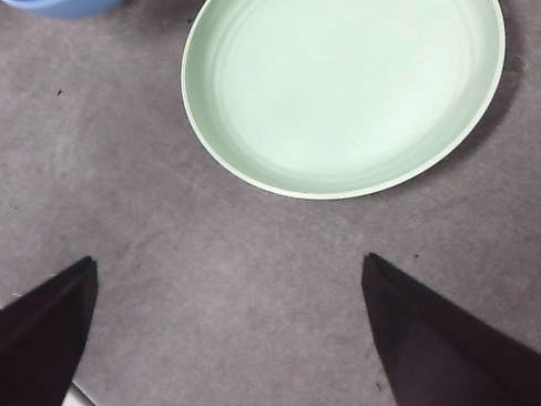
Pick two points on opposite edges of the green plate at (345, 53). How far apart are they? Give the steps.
Actual size: about 19.5 cm
Edges: (183, 59), (502, 59)
Size in pixels = 502 - 183 = 319 px
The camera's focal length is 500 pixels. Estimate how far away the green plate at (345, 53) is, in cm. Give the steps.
Depth = focal length * actual size / size in pixels = 500 * 19.5 / 319 = 30.6 cm
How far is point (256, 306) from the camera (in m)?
0.297
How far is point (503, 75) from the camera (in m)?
0.301
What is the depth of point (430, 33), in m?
0.322
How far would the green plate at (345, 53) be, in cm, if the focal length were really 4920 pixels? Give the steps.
Depth = focal length * actual size / size in pixels = 4920 * 19.5 / 319 = 300.8 cm
